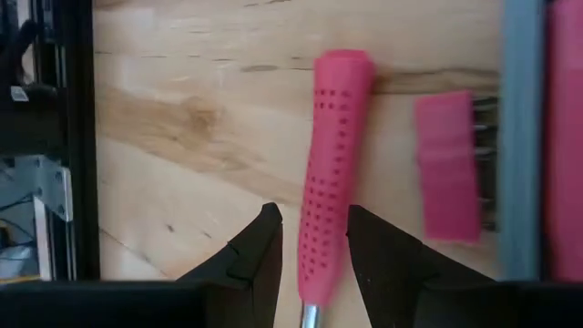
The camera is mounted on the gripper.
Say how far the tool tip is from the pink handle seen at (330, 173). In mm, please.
19 mm
